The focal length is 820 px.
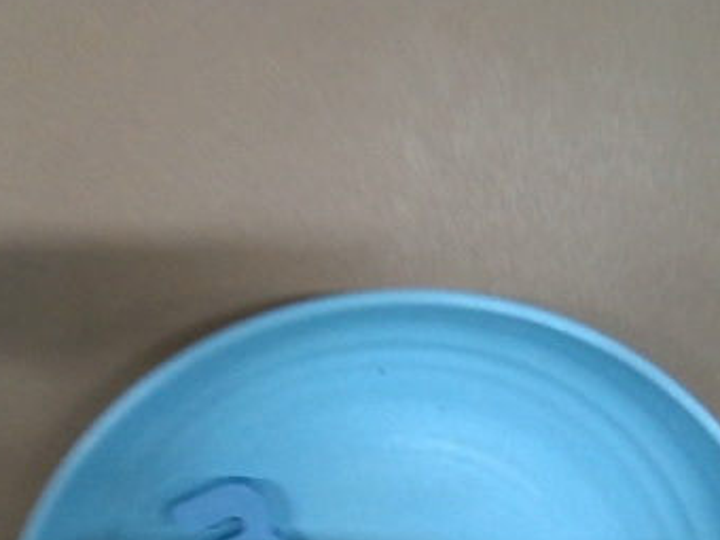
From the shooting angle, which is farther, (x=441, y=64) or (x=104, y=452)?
(x=441, y=64)

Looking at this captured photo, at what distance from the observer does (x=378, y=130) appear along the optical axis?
21.1 cm

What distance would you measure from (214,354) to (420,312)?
49mm

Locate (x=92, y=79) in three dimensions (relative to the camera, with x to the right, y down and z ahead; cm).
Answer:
(-6.6, -4.7, 20.5)

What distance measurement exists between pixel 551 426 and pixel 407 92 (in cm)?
9.1

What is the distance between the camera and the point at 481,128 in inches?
8.38

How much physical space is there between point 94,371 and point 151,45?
0.083 m

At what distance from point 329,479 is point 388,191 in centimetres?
7.5

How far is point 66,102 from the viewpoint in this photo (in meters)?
0.204

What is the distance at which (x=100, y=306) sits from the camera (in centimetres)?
20.6

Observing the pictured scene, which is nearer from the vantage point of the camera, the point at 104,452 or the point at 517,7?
the point at 104,452

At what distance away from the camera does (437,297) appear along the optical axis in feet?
0.623

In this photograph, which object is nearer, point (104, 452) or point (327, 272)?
point (104, 452)

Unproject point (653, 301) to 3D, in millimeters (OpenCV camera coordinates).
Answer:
(76, 9, 218)

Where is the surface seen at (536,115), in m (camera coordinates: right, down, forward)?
(0.044, -0.038, 0.214)

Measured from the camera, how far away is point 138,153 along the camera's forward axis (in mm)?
206

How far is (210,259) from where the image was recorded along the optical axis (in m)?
0.208

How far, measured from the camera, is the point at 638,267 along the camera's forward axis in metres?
0.217

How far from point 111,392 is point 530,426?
0.108 m

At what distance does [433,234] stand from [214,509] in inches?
3.52

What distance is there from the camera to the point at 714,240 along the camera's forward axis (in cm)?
21.9
